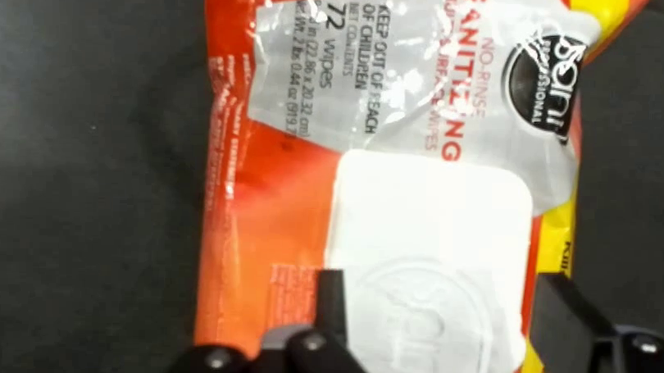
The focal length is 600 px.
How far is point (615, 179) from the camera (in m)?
0.265
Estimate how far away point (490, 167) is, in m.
0.192
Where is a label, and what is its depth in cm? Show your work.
Location: (420, 66)
Edge pixels: (259, 8), (572, 107)
Size in pixels = √((572 - 259)² + (107 - 8)²) = 328 px
True size ≈ 10.3 cm
Depth = focal length × true size / size in pixels = 600 × 10.3 / 328 = 18.8 cm
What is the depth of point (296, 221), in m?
0.196
